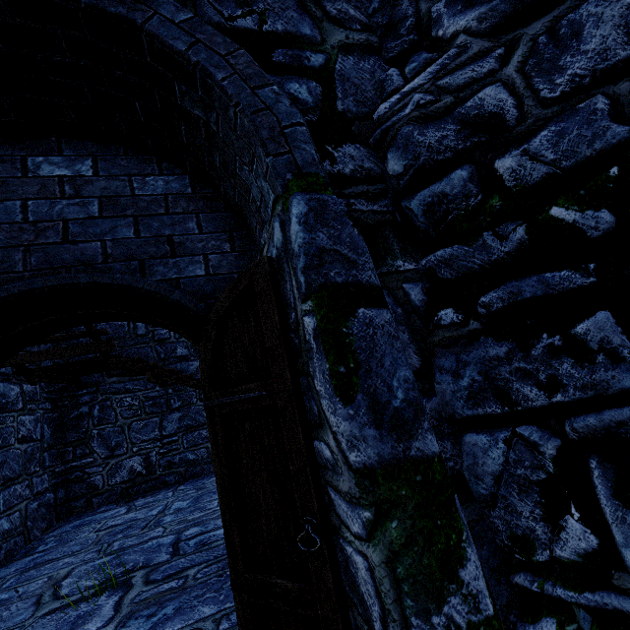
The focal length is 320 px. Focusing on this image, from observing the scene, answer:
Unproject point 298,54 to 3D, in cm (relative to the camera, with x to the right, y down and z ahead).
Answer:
(-11, -170, 205)

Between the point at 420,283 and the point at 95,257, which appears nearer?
the point at 420,283

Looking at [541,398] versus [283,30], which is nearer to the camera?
[541,398]

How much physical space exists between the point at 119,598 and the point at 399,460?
4.14m

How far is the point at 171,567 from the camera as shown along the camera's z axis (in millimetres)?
3893

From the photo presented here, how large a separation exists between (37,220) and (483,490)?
133 inches

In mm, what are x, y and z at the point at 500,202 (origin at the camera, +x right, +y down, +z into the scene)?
(983, -597, 1668)

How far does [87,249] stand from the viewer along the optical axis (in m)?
2.36

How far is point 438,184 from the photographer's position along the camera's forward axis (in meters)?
1.81

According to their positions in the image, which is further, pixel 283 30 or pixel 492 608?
pixel 283 30

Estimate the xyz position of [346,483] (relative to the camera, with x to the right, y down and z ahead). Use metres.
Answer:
(0.15, 0.77, 1.44)

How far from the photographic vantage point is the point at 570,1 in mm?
1611

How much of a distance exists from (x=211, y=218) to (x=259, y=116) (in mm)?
1130

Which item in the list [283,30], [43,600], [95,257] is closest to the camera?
[283,30]

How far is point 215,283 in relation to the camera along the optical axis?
8.38 feet

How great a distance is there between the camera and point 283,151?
1.76 m

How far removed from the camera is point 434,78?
1784 millimetres

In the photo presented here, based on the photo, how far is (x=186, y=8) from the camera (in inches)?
74.9

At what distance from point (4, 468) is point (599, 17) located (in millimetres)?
9164

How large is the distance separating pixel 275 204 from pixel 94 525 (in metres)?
7.75

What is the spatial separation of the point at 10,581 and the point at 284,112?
7124mm

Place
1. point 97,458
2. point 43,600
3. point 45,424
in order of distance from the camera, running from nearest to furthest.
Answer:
point 43,600, point 45,424, point 97,458

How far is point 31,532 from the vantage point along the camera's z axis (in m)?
6.11
